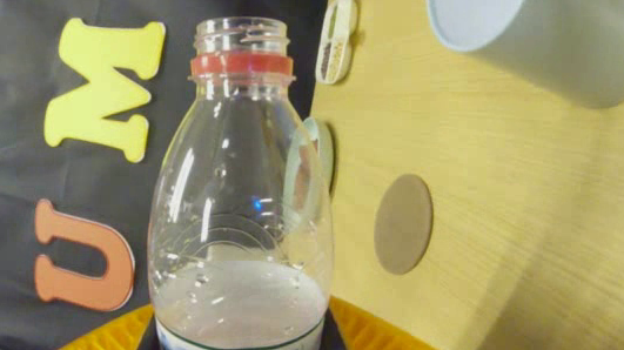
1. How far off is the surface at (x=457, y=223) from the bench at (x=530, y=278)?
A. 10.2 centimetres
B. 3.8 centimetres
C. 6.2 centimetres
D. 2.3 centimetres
A.
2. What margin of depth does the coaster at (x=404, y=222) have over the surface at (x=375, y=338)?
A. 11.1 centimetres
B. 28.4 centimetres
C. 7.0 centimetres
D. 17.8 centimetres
B.
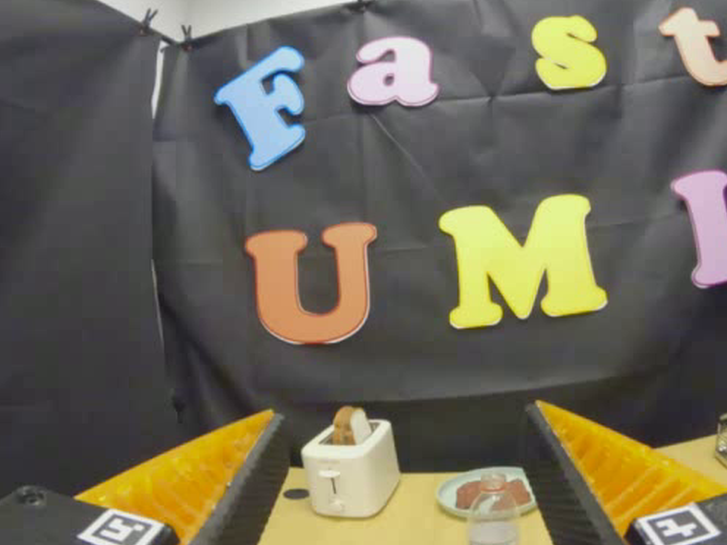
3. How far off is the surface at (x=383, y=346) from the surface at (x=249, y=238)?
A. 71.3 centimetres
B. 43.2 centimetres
B.
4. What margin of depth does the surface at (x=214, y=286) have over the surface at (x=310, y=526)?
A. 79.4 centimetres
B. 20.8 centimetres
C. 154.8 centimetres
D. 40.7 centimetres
D.
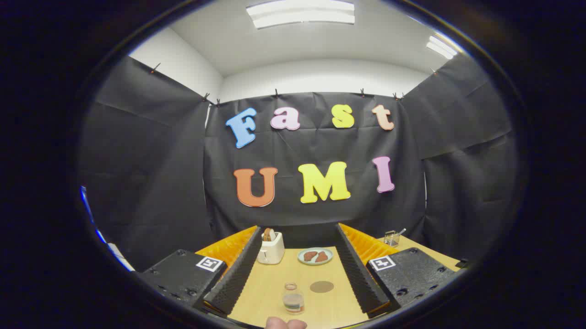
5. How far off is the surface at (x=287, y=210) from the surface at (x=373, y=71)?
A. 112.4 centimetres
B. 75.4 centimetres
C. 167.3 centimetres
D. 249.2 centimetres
D.
